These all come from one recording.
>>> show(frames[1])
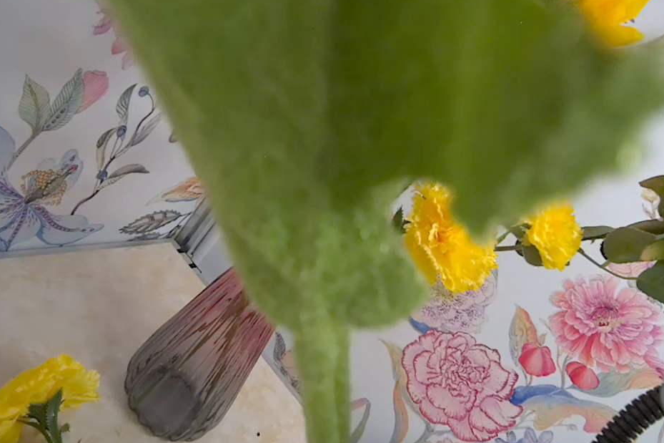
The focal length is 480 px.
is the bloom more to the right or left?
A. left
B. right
B.
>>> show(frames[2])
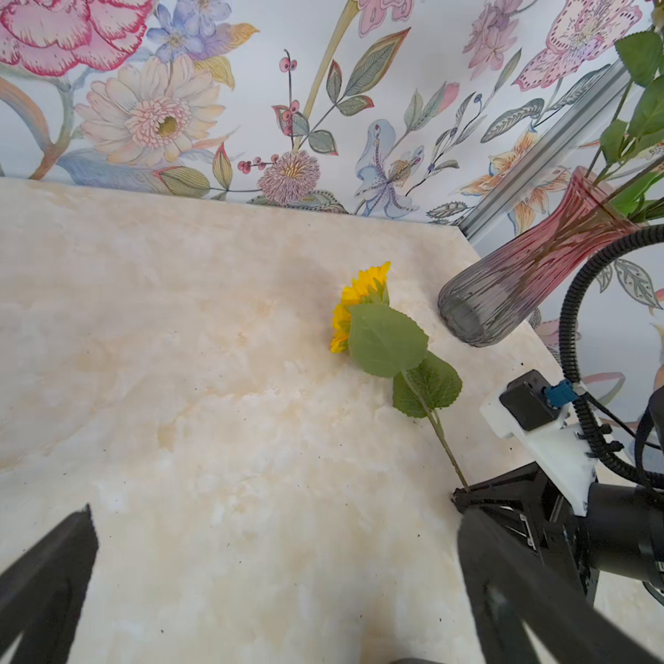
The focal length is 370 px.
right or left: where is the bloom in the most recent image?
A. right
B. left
B.
